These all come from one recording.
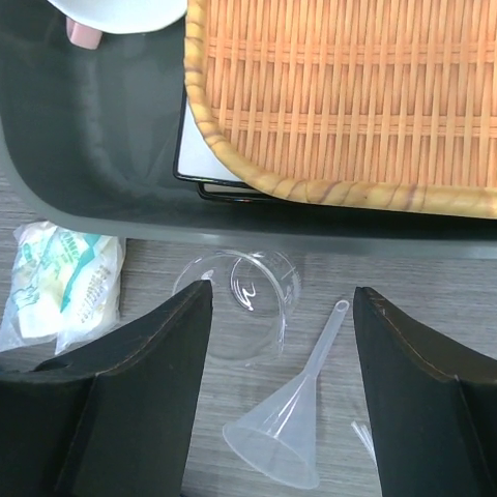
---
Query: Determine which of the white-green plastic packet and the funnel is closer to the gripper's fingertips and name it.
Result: The funnel
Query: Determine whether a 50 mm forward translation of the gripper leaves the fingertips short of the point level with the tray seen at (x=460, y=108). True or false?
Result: True
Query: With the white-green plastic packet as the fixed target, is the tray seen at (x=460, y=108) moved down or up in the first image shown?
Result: Down
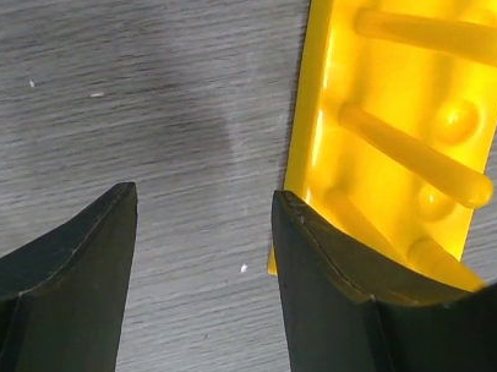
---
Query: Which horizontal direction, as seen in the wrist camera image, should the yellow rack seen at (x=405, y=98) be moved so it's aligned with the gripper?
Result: Left
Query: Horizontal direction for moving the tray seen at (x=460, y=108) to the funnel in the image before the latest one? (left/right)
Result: Left
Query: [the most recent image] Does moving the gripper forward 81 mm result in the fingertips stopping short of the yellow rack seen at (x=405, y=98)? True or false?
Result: False
